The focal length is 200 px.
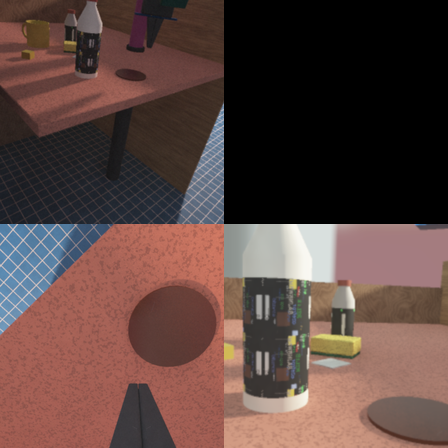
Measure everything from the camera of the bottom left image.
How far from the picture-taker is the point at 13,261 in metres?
1.047

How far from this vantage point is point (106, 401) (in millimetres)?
298

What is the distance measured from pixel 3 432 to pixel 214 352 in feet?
1.124

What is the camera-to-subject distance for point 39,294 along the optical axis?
3.652 feet

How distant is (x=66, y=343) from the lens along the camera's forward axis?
26.1 cm

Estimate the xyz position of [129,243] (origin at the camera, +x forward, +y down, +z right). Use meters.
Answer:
(0.206, -0.094, 0.018)

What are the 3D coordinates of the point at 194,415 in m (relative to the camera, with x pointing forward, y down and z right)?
(0.300, 0.120, 0.125)

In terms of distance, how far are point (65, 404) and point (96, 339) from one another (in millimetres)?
119

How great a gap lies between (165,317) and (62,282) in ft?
0.398

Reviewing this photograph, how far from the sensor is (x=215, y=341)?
246 mm

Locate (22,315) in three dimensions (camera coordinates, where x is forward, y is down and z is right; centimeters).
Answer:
(24.9, -2.5, -10.6)

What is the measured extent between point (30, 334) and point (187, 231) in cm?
21.1

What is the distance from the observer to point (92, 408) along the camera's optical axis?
1.003 feet

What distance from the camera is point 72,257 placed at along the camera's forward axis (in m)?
1.019

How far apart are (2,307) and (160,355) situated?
1.133m

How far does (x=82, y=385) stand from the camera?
0.288 m

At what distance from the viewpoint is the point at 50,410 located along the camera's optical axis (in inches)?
12.28
